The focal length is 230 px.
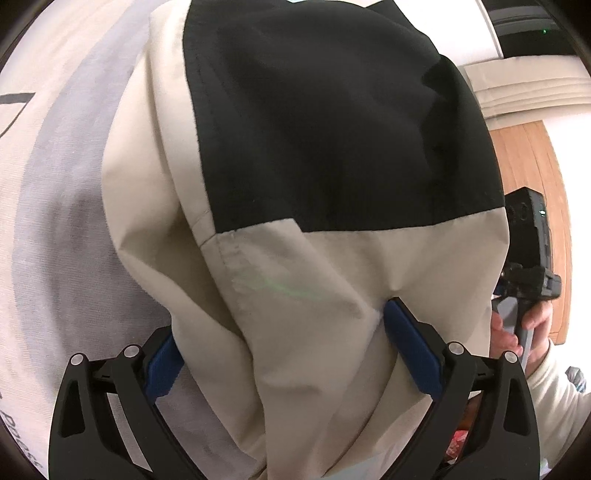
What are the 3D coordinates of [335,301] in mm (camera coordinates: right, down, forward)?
(15, 21, 80)

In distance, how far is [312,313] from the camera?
80 mm

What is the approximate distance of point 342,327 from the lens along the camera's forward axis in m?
0.080

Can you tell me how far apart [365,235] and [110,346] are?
14.2cm

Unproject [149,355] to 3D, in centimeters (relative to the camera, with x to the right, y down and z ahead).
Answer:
(-4.9, 3.8, 6.0)

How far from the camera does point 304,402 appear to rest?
74mm

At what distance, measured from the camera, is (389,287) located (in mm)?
94

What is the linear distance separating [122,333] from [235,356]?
0.239ft

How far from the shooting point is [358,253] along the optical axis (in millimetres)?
92

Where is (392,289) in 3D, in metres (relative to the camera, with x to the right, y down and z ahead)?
(0.044, 0.020, 0.094)

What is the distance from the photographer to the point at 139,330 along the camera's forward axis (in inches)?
3.72

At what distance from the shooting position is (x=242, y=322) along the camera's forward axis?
0.250 feet

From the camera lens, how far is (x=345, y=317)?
0.080 m

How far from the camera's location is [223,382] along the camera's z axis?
7.4cm
